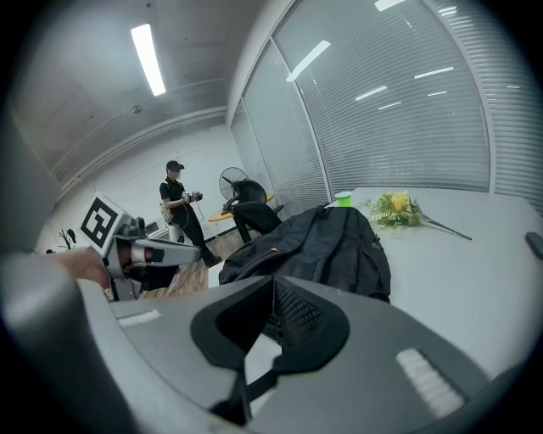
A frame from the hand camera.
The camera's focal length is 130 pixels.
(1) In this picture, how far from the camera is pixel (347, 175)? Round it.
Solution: about 3 feet
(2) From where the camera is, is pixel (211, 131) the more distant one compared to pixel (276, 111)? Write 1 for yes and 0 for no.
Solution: 1
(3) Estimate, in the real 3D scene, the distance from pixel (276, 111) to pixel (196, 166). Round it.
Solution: about 7 feet
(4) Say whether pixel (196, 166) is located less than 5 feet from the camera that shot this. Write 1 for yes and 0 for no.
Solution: 0
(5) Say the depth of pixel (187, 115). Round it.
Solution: about 6 feet
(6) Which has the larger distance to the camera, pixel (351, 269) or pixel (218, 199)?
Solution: pixel (218, 199)
